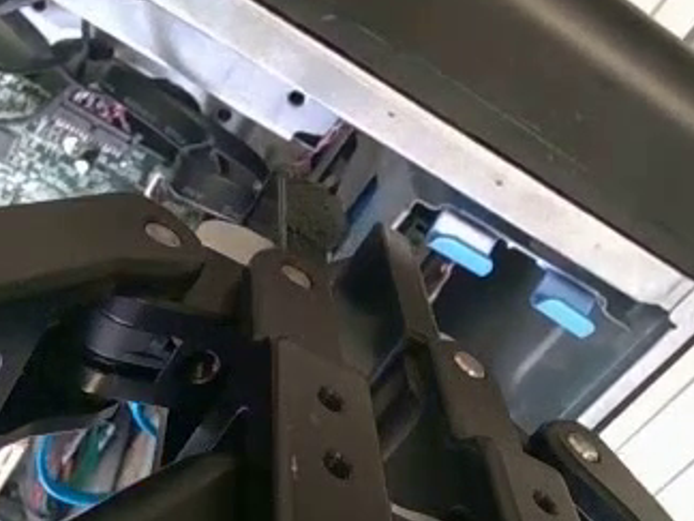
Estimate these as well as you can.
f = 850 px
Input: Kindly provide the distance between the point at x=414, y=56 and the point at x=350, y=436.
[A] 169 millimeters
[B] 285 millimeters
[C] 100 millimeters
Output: [C]
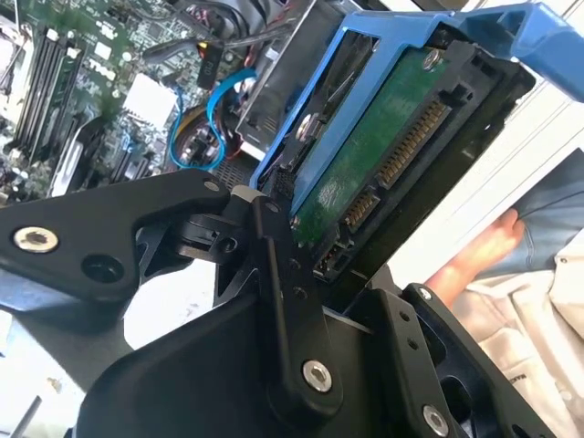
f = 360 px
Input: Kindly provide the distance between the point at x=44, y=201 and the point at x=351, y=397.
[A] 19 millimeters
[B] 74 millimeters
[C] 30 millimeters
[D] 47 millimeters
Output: [B]
